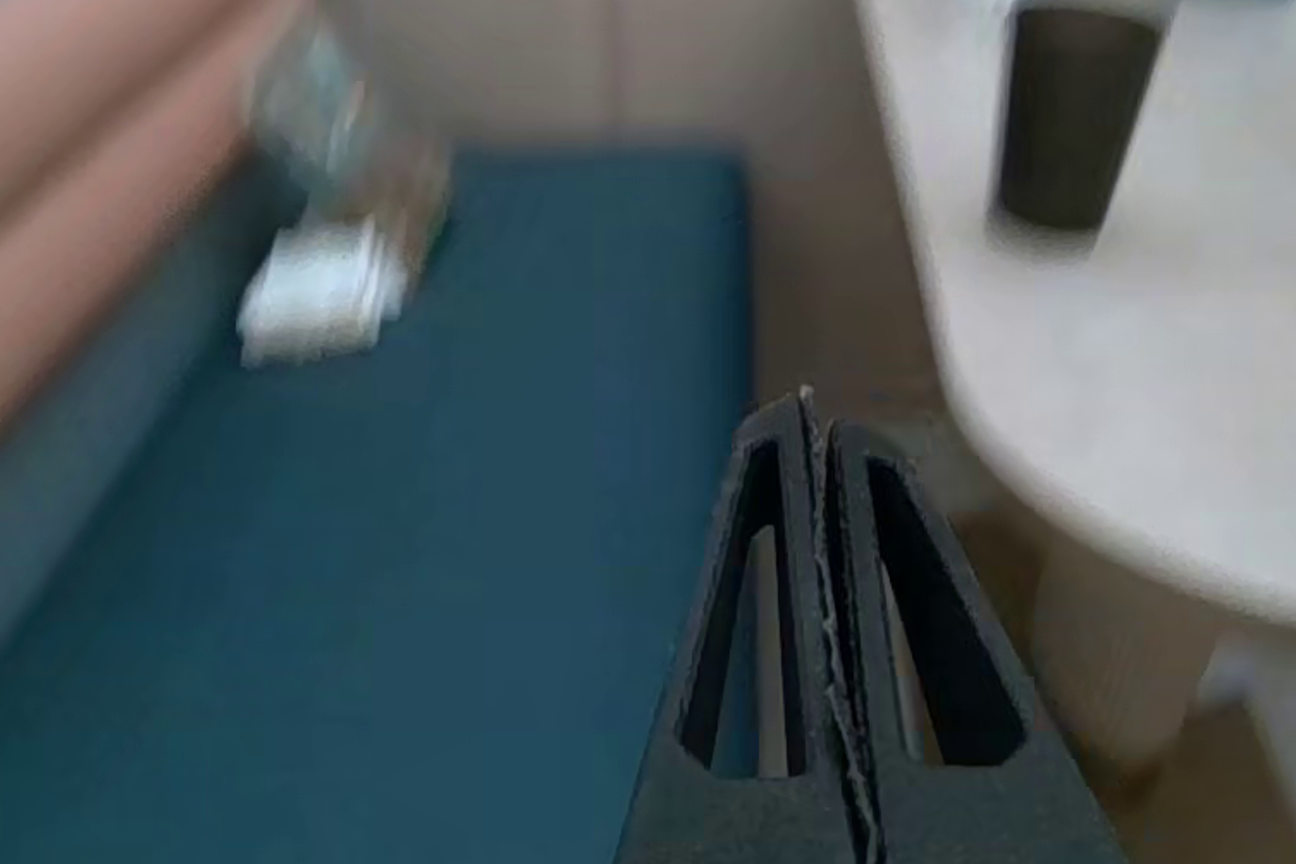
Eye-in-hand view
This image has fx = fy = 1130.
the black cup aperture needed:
62 mm
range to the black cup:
518 mm
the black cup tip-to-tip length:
104 mm
